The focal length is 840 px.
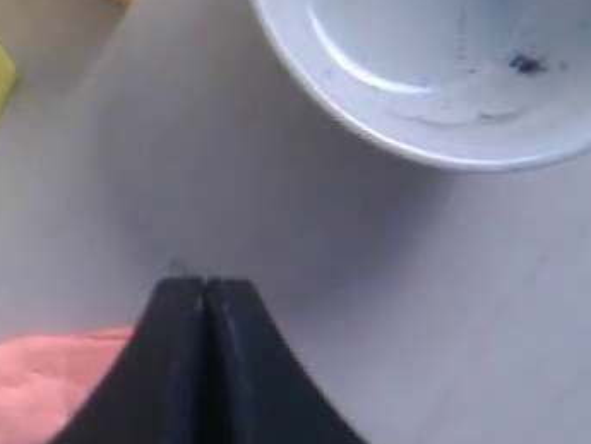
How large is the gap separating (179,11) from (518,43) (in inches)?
4.17

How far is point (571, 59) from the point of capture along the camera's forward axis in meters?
0.252

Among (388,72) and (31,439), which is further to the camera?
(388,72)

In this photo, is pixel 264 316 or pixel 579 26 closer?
pixel 264 316

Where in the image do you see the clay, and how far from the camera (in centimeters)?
(28, 391), 23.9 centimeters

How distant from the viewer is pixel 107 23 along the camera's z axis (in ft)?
0.824

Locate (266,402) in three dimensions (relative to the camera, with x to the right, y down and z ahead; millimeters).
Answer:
(-3, 18, 87)

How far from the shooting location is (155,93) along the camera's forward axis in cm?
25.5

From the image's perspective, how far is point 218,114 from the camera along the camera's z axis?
0.850 ft

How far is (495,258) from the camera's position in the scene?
277 mm

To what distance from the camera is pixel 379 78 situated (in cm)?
26.5

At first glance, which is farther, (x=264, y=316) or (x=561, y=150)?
(x=561, y=150)

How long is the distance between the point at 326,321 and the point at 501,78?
92mm

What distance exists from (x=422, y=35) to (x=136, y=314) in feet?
0.405

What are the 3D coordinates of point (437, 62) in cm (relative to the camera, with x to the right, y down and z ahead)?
(4.4, -5.0, 26.7)

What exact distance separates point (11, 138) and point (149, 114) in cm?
4.3

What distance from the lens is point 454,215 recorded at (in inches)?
10.81

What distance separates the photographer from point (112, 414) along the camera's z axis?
3.23 inches
